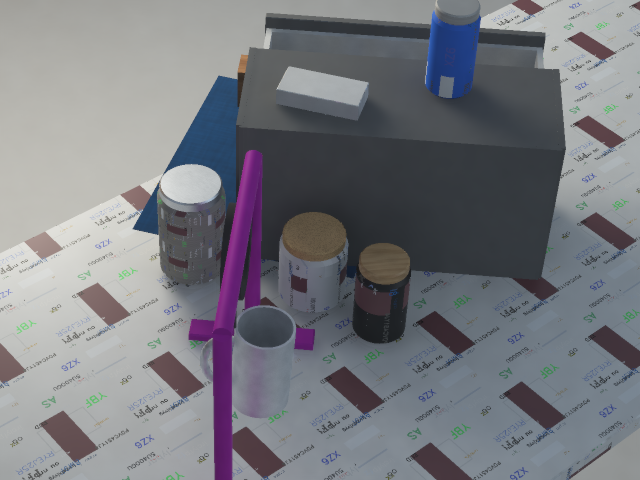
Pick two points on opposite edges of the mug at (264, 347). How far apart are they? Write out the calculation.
True size: about 13.0 cm
Opposite edges: (264, 305), (264, 417)
Size in pixels = 417 - 305 = 112 px
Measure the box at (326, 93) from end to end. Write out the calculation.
True size: about 11.3 cm
Opposite edges: (279, 84), (365, 102)
Size in pixels = sqrt((365 - 279)^2 + (102 - 84)^2) = 88 px
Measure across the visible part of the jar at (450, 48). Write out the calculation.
True size: about 5.9 cm
Opposite edges: (429, 46), (476, 51)
Size in pixels = sqrt((476 - 429)^2 + (51 - 46)^2) = 47 px
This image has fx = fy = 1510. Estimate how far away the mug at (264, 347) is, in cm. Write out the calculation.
Depth = focal length * true size / size in pixels = 1510 * 13.0 / 112 = 175.3 cm
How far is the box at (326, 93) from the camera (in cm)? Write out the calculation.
Depth = focal length * true size / size in pixels = 1510 * 11.3 / 88 = 193.9 cm
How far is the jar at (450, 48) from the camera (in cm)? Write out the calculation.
Depth = focal length * true size / size in pixels = 1510 * 5.9 / 47 = 189.6 cm
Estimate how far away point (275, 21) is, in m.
2.094
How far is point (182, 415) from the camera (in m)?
1.838
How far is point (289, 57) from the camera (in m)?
2.006
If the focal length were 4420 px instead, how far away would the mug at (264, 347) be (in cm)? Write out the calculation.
Depth = focal length * true size / size in pixels = 4420 * 13.0 / 112 = 513.0 cm
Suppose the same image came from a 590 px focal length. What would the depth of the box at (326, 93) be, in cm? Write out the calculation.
Depth = focal length * true size / size in pixels = 590 * 11.3 / 88 = 75.8 cm
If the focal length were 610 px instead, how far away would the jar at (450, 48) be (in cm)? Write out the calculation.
Depth = focal length * true size / size in pixels = 610 * 5.9 / 47 = 76.6 cm
